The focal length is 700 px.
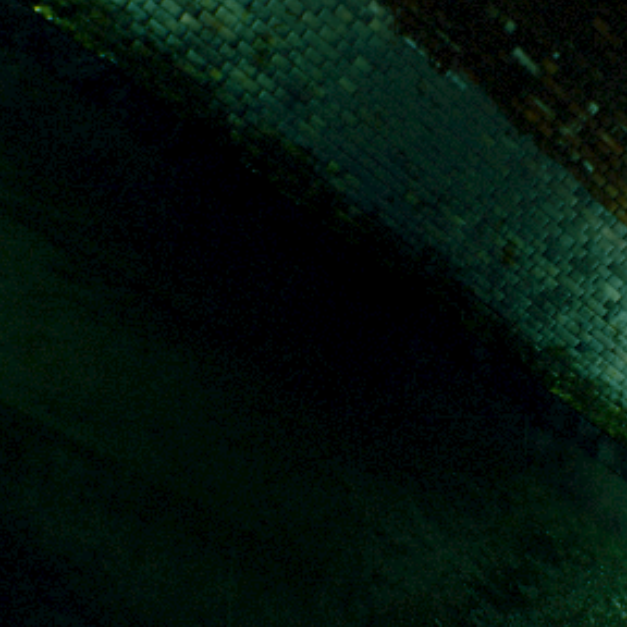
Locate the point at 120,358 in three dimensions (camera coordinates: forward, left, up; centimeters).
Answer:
(369, 90, -22)

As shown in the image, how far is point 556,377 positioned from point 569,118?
2349mm

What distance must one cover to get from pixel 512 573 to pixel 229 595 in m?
2.53

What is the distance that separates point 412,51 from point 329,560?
12.1 ft

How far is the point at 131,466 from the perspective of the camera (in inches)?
120

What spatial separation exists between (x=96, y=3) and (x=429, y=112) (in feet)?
7.96

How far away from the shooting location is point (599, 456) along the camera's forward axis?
6349 millimetres

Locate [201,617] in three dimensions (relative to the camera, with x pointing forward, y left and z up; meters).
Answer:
(2.34, 0.33, -0.97)

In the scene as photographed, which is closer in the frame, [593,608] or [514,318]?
[593,608]

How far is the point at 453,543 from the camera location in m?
4.23

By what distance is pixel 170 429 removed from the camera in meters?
3.44

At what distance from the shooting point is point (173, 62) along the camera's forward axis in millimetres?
5267

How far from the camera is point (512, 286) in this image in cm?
584

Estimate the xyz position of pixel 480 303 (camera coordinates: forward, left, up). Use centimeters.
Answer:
(591, -148, 8)

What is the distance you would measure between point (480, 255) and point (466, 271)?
0.17 m

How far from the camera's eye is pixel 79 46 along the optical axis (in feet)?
16.9

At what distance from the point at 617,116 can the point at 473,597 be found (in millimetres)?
3805

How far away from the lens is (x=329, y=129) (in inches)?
213

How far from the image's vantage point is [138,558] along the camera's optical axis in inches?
95.6
